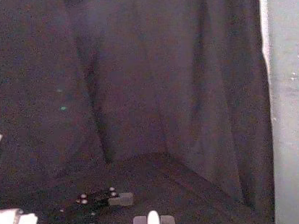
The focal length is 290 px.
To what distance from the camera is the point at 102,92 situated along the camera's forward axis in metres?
0.79

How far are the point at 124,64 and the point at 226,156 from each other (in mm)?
414

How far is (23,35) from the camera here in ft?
2.26

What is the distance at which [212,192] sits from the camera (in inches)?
23.99

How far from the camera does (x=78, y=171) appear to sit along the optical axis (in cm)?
81.4

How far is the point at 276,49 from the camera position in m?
0.77

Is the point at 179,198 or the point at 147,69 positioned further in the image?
the point at 147,69

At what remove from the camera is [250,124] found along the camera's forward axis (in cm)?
81.6

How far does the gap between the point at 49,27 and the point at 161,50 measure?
29.8 cm

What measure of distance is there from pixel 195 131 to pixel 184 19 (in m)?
0.32

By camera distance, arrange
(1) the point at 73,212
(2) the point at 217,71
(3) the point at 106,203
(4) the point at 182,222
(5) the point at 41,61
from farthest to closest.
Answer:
(2) the point at 217,71, (5) the point at 41,61, (4) the point at 182,222, (3) the point at 106,203, (1) the point at 73,212

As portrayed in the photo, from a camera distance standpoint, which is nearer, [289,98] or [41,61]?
[41,61]

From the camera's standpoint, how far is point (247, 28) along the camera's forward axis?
76.5cm

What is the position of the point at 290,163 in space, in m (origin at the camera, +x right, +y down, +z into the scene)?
(0.393, 0.145, 0.809)

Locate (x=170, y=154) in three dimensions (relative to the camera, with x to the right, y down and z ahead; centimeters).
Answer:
(6.4, 13.1, 88.1)

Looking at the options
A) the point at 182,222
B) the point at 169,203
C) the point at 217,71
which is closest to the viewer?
the point at 182,222

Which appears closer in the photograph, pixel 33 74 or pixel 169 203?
pixel 169 203

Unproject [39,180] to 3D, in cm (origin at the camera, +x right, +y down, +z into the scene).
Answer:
(-30.7, 19.1, 77.5)

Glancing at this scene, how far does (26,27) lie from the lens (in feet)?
2.25

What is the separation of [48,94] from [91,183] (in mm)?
262

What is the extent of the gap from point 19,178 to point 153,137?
397 mm

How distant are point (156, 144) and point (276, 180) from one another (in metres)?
0.38

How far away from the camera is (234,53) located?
0.79m
